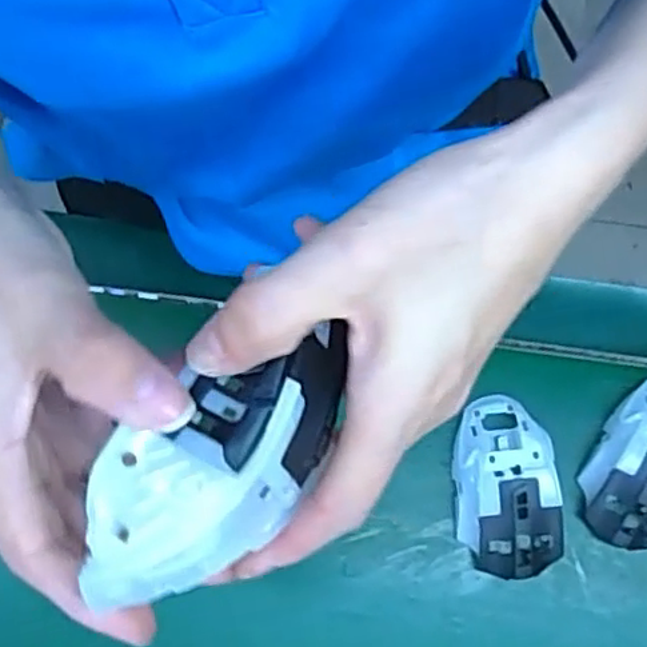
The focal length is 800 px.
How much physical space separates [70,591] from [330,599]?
0.31 meters

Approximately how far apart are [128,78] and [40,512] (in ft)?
0.45

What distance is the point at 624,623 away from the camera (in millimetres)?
509

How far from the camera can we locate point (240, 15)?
9.67 inches

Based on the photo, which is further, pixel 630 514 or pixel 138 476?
pixel 630 514

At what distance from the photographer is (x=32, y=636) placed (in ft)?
1.63

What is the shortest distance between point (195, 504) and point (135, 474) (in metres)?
0.02

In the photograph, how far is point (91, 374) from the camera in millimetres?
199

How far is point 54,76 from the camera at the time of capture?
262 mm

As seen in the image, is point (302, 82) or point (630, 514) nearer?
point (302, 82)

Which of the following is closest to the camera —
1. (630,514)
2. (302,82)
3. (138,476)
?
(138,476)

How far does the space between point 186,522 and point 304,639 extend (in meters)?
0.34

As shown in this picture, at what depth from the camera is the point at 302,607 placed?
51.7 cm

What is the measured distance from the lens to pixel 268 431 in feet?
0.69

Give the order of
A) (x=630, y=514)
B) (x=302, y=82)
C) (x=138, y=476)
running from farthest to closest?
(x=630, y=514)
(x=302, y=82)
(x=138, y=476)

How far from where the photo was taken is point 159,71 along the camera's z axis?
26.3cm

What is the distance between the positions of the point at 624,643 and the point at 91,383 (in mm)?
443

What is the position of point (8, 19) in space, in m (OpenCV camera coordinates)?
(-0.091, -0.088, 0.243)

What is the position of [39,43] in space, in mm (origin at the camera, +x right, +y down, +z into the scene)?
(-85, -84, 250)

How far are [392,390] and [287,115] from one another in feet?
0.40

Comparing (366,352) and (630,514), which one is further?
(630,514)

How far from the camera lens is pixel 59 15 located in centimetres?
24.2

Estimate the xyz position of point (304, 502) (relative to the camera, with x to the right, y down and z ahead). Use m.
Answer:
(-0.005, 0.054, 0.237)
